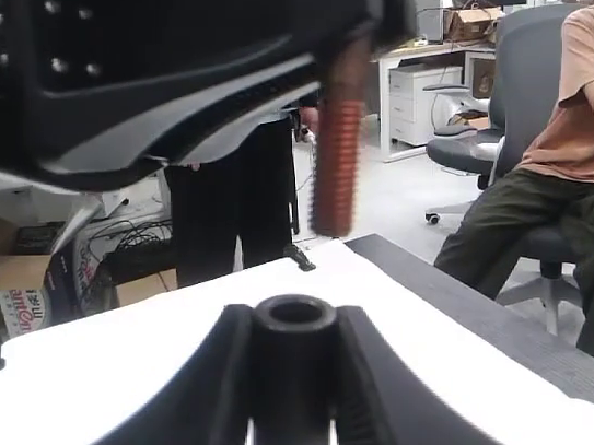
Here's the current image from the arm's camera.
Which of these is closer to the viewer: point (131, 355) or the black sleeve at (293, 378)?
The black sleeve at (293, 378).

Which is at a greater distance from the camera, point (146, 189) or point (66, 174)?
Point (146, 189).

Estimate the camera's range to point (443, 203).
274.4 cm.

